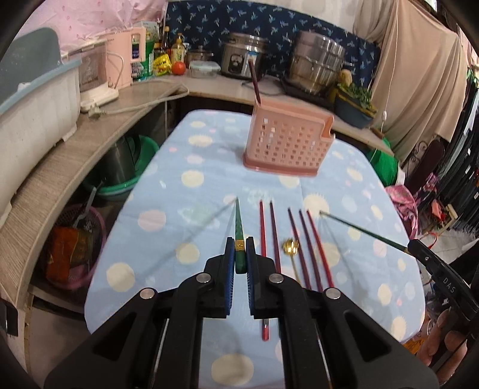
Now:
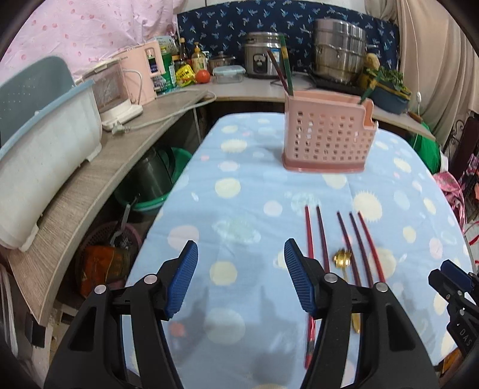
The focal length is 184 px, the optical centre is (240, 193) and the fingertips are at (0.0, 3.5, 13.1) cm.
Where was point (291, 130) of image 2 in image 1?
[254, 133]
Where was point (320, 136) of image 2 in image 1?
[280, 142]
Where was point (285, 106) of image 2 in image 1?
[253, 110]
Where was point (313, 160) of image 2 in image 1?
[271, 162]
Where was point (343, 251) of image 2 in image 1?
[291, 240]
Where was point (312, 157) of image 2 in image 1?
[270, 159]
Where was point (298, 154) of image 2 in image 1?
[258, 155]
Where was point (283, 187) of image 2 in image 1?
[242, 183]
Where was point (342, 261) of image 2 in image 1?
[289, 249]
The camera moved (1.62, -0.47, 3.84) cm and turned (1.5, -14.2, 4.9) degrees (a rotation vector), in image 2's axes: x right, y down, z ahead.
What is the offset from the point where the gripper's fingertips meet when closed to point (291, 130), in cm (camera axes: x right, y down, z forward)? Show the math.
In image 1: (254, 133)
Lens distortion: small
With the camera's turn undone = (254, 133) rotated by (-1.5, 14.2, -4.9) degrees = (296, 133)
Shift in x = 296 − 291 = 5 px, too small to triangulate
Depth by eye ≈ 29.5 cm
Right of the camera ≈ 8.8 cm
Down from the camera ≈ -11.0 cm
Offset = (right, down, depth) − fingertips = (8.8, -11.0, 29.5) − (0.0, 3.5, 13.1) = (8.8, -14.5, 16.4) cm
Would the fingertips close on that exact spot? no
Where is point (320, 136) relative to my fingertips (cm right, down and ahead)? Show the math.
In image 1: (280, 142)
Lens distortion: too large to triangulate
Depth by eye ≈ 29.3 cm
Right of the camera ≈ 14.2 cm
Down from the camera ≈ -10.1 cm
Offset = (right, down, depth) − fingertips = (14.2, -10.1, 29.3) − (0.0, 3.5, 13.1) = (14.2, -13.6, 16.2) cm
Would the fingertips close on that exact spot? no
